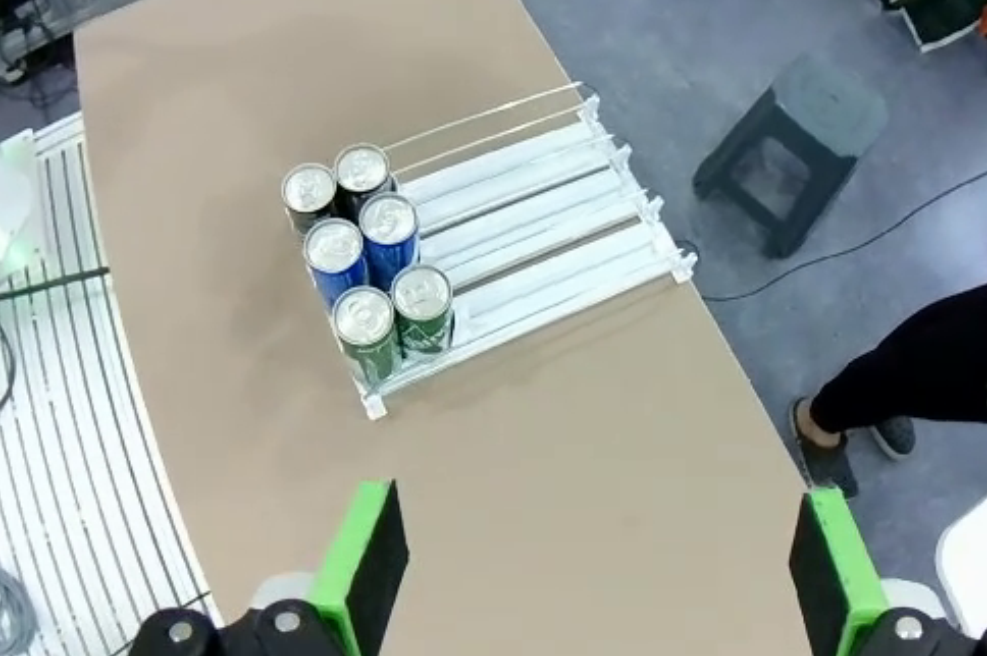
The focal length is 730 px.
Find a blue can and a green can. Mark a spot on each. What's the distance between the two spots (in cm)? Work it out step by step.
Blue can: pixel (390, 225), depth ~ 62.4 cm
Green can: pixel (421, 290), depth ~ 60.9 cm
Difference in the image plane ~ 6.5 cm
Depth difference = 62.4 - 60.9 = 1.5 cm
Distance = sqrt(difference in the image plane**2 + depth difference**2) = sqrt(6.5**2 + 1.5**2) = 6.7 cm
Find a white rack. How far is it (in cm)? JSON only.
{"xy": [539, 229], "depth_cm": 80.0}
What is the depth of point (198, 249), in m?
0.730
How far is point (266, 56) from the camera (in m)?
0.834
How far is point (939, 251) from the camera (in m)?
2.025
